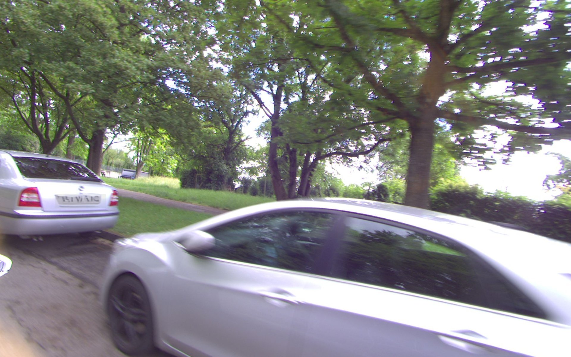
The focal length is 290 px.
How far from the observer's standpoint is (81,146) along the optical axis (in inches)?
1062

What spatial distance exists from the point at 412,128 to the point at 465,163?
5.55ft

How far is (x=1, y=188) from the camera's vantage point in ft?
13.8

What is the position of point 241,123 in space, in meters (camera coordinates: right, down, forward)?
(-4.05, -5.53, 26.55)

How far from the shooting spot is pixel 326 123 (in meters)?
7.05

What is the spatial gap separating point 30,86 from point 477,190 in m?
21.7

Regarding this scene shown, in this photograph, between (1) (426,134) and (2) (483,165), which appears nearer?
(1) (426,134)

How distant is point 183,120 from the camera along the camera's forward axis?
10.2 meters

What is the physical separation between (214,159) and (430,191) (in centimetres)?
2305

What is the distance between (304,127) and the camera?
831cm

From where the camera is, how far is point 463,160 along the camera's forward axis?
20.0 feet

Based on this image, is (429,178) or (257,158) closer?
(429,178)

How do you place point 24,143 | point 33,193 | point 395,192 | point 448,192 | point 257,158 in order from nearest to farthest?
point 33,193
point 448,192
point 395,192
point 257,158
point 24,143

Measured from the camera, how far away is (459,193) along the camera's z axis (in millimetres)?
13607

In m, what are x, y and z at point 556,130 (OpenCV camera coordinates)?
(4.33, -0.86, 4.70)

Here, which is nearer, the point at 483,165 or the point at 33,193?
the point at 33,193

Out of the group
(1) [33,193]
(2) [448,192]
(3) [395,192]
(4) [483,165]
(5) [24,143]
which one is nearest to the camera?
(1) [33,193]

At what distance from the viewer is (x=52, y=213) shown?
169 inches

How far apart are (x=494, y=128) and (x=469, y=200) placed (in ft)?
33.3

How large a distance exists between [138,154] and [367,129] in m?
44.4

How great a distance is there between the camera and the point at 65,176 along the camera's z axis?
17.0 ft

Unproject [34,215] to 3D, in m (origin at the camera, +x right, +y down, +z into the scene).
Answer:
(-3.55, 0.39, 4.13)

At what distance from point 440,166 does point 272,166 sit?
1321cm
